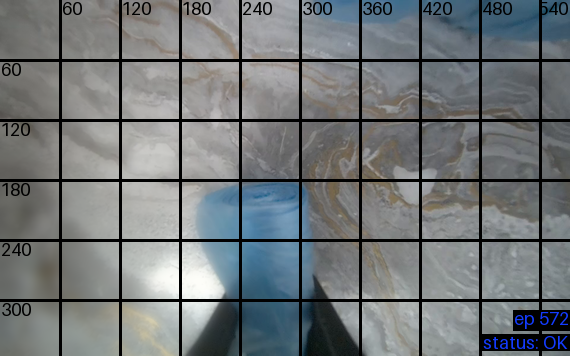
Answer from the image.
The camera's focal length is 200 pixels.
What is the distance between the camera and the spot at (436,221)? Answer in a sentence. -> The depth of the spot at (436,221) is 101 millimeters.
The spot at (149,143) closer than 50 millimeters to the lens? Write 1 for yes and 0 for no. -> 0
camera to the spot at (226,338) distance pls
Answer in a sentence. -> The camera's distance to the spot at (226,338) comes out to 63 millimeters.
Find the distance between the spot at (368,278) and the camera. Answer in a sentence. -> The camera is separated from the spot at (368,278) by 104 millimeters.
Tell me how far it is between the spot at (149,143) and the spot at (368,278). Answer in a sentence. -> A string stretched from the spot at (149,143) to the spot at (368,278) would measure 128 millimeters.
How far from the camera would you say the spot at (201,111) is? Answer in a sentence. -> The picture puts the spot at (201,111) at a depth of 95 millimeters.
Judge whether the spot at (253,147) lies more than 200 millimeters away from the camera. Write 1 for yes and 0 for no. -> 0
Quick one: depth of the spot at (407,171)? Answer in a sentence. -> The z-distance from the camera to the spot at (407,171) is 98 millimeters.
